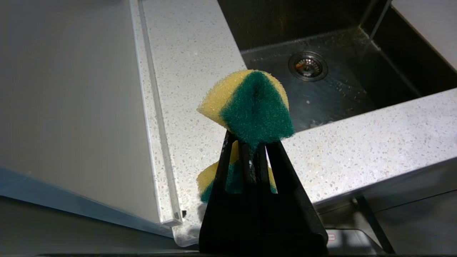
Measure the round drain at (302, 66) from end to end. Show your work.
Actual span ≈ 11.7 cm
Endpoints: (288, 66), (327, 66)
Apparent span = 327 - 288 = 39 px
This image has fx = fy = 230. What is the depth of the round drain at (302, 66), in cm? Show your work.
Depth = focal length × actual span / apparent span = 230 × 11.7 / 39 = 69.0 cm
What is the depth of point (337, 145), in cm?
32.4
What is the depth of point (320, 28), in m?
0.727
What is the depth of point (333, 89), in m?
0.660
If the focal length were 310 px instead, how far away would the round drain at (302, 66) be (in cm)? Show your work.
Depth = focal length × actual span / apparent span = 310 × 11.7 / 39 = 93.0 cm
